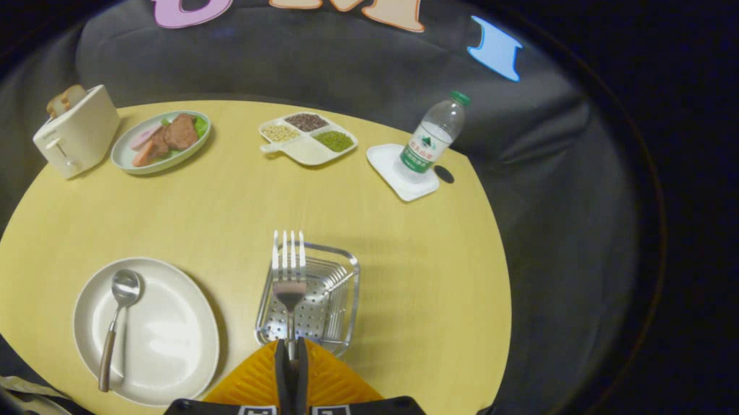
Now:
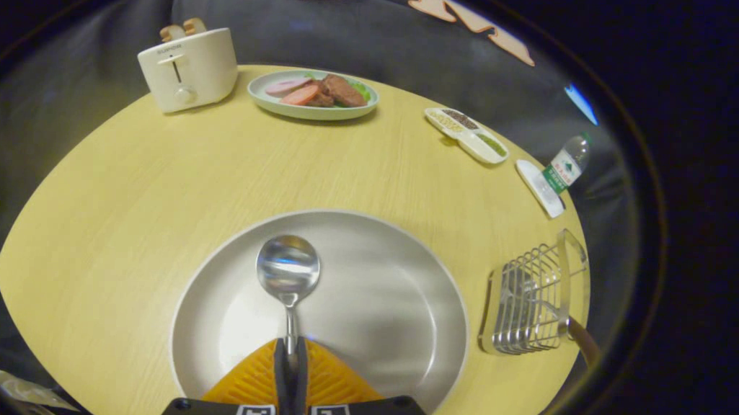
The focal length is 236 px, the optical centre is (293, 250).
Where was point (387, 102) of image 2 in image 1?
[228, 127]
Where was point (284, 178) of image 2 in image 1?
[127, 231]
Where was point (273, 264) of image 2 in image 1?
[117, 287]
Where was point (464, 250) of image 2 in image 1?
[252, 261]
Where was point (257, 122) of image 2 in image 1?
[119, 181]
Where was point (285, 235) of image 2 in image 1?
[122, 270]
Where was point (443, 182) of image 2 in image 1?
[247, 203]
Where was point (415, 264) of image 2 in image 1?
[191, 282]
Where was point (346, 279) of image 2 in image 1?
[154, 296]
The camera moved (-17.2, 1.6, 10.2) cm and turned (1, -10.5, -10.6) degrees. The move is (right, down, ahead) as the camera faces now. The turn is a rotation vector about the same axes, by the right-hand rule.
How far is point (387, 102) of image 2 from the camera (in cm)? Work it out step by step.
Match in image 1: (228, 127)
Lens distortion: too large to triangulate
Estimated depth ~ 32.5 cm
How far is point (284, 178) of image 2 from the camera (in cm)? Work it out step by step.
Match in image 1: (127, 231)
Lens distortion: too large to triangulate
Estimated depth ~ 22.8 cm
